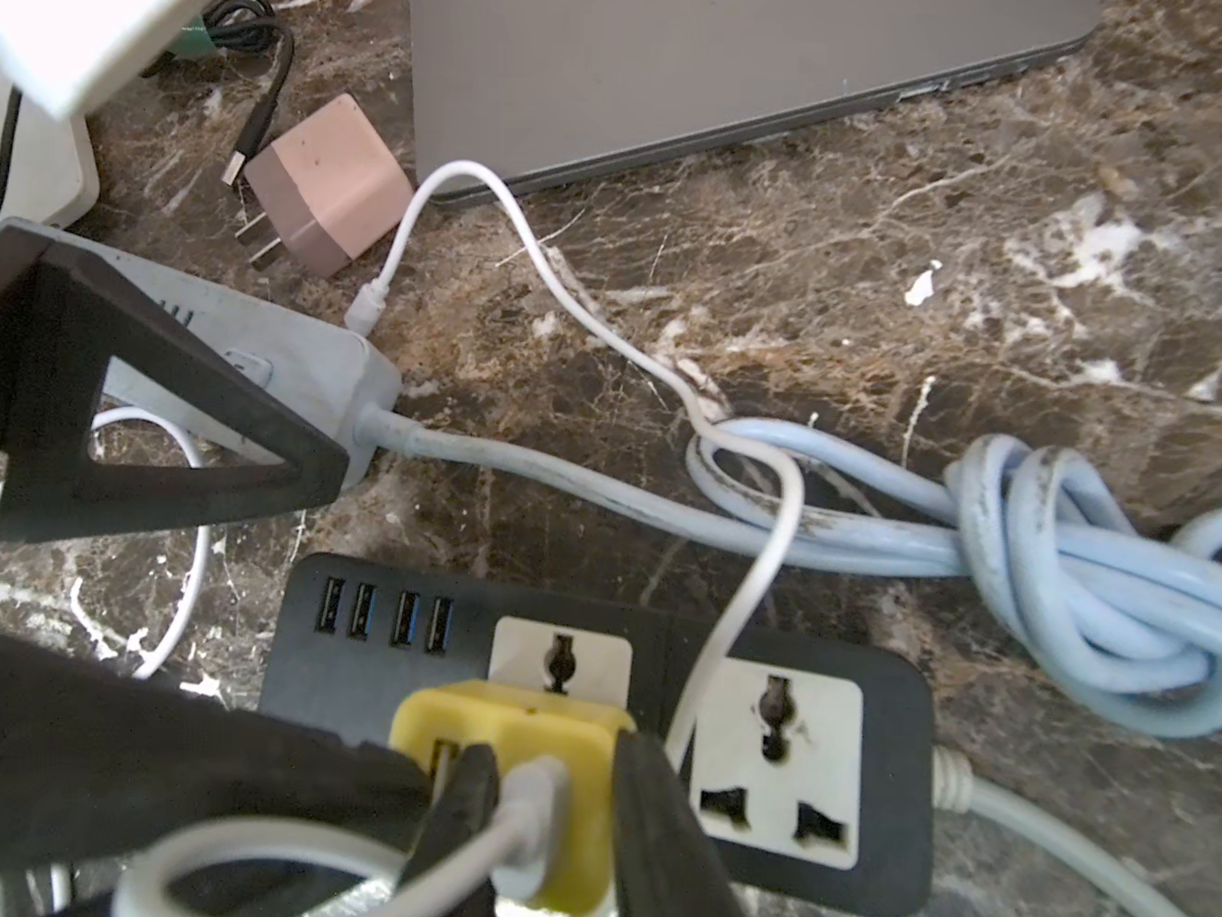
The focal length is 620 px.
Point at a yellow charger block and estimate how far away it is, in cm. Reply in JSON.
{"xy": [528, 724], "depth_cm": 10.3}
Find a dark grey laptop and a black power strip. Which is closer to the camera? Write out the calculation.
Dark grey laptop: at (651, 14), depth ≈ 21.1 cm
Black power strip: at (381, 632), depth ≈ 15.9 cm
Depths: 15.9 < 21.1
Closer: black power strip
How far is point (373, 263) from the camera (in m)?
0.226
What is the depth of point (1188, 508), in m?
0.154
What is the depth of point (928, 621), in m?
0.160
